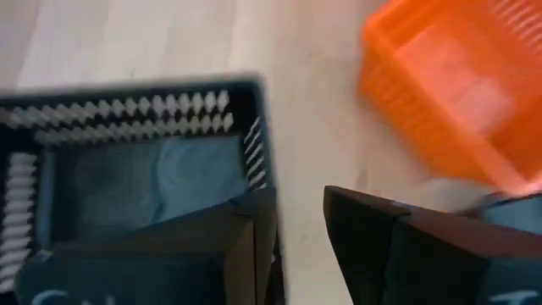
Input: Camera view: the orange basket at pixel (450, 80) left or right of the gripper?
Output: Right.
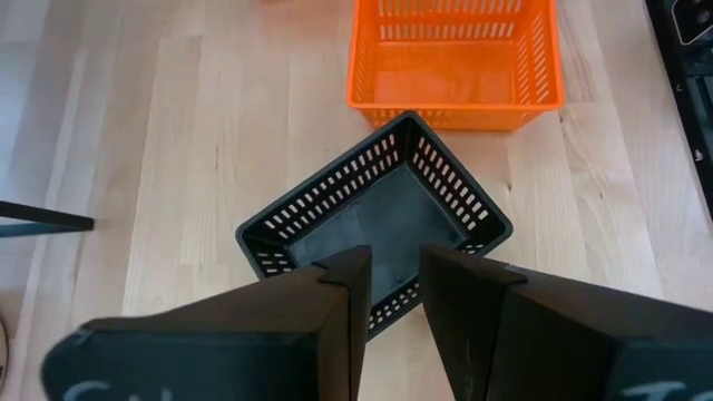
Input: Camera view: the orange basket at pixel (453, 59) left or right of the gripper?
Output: Right.
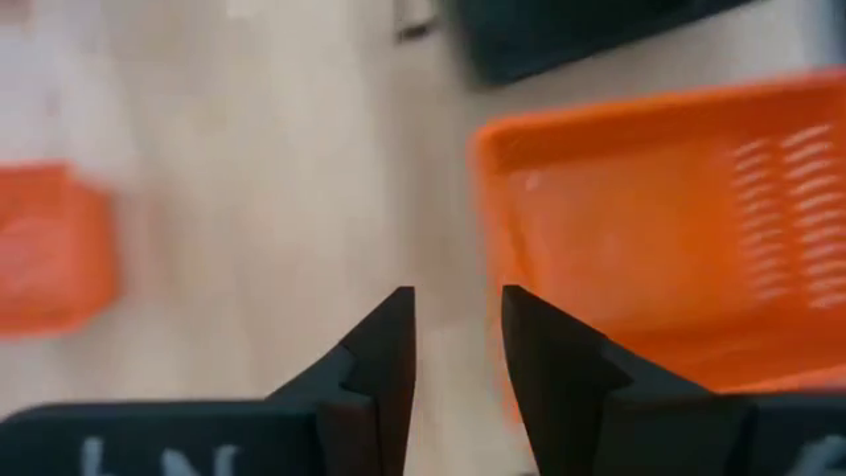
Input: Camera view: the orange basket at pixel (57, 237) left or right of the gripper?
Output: Left.
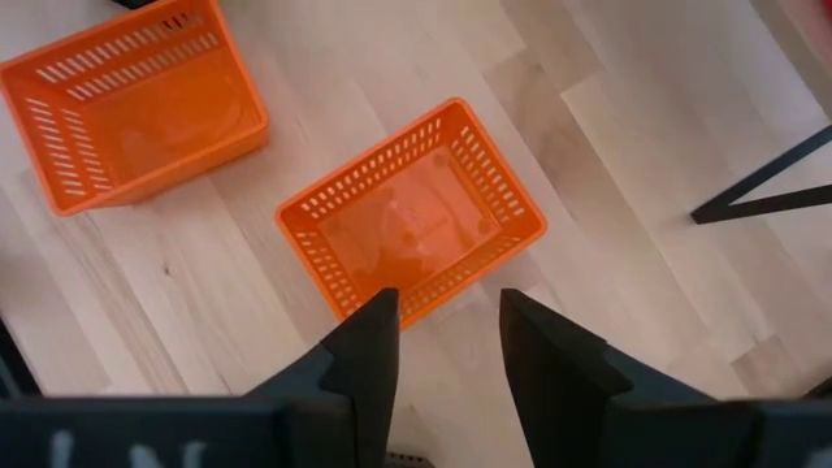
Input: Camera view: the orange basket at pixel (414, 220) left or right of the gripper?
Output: Left.
